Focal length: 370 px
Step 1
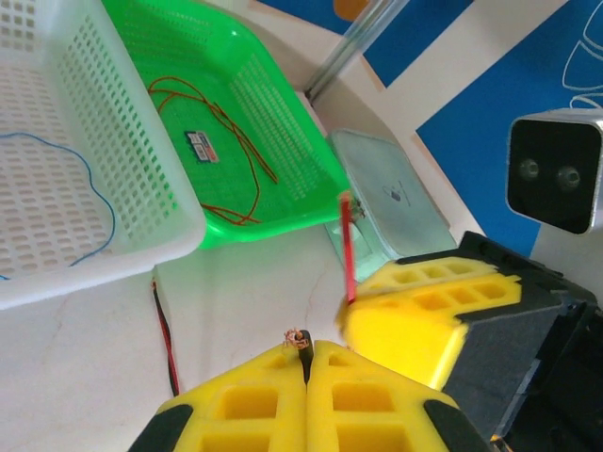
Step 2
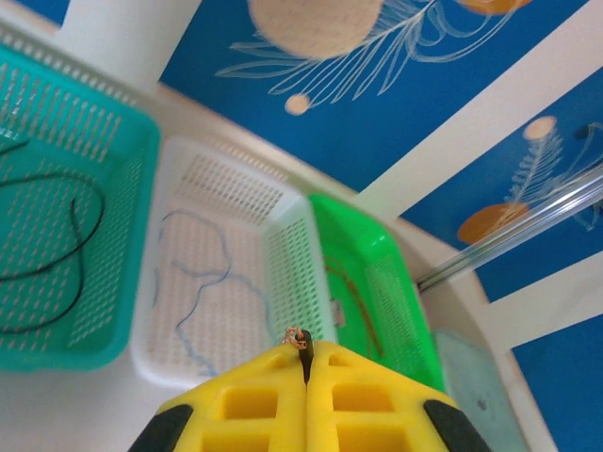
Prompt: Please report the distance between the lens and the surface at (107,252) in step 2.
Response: ~41.3 cm

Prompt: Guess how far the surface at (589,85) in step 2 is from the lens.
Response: ~60.6 cm

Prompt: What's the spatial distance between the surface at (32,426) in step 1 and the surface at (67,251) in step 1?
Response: ~14.4 cm

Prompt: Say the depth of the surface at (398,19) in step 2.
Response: ~49.6 cm

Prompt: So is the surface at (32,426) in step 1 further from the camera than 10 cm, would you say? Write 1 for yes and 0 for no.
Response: 1

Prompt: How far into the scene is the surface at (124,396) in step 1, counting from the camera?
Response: ~31.5 cm

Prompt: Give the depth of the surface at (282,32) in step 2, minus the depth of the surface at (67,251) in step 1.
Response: 15.1 cm

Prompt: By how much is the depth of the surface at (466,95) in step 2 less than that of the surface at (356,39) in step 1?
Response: 16.9 cm

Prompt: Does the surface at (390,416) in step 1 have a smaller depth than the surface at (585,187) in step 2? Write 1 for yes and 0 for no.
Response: 1

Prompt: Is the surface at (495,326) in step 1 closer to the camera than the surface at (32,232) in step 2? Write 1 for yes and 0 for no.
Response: 1

